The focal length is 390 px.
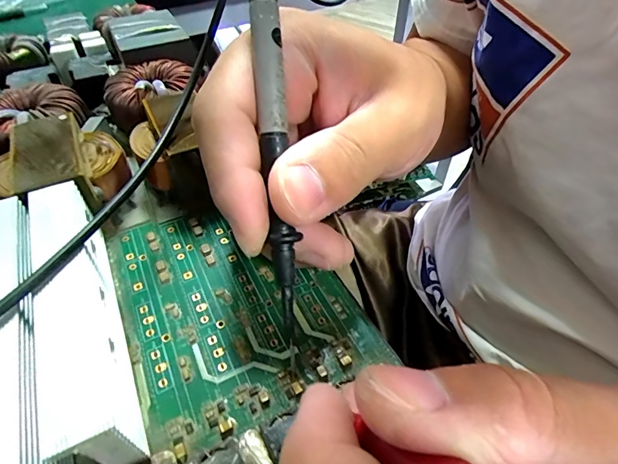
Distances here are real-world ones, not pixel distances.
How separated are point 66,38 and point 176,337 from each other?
0.231m

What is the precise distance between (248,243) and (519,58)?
0.640ft

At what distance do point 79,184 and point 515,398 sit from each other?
155mm

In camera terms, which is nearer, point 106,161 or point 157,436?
point 157,436

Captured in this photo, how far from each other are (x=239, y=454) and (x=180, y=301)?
0.061 m

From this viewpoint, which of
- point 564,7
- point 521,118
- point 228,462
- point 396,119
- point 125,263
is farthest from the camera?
point 521,118

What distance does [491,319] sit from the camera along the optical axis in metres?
0.278

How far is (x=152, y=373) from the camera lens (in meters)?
0.129

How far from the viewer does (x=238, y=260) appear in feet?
0.529

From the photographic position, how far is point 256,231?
0.113 meters

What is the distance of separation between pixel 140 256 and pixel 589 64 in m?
0.230

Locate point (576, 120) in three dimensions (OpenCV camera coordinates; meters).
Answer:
(0.139, -0.058, 0.203)

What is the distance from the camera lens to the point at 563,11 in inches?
7.74

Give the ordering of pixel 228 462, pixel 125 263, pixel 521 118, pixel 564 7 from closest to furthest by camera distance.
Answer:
1. pixel 228 462
2. pixel 125 263
3. pixel 564 7
4. pixel 521 118

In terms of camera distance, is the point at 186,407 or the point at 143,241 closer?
the point at 186,407

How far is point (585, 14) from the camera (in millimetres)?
189

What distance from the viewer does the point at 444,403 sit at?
0.212 ft

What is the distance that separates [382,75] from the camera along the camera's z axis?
138mm

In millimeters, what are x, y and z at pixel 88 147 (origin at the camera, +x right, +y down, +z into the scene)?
(-96, -37, 171)

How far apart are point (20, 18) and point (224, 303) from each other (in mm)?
381

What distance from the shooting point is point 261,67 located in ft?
0.378

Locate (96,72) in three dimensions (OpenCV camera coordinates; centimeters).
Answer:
(-12.8, -9.6, 23.4)

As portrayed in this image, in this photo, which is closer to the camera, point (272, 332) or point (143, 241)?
point (272, 332)
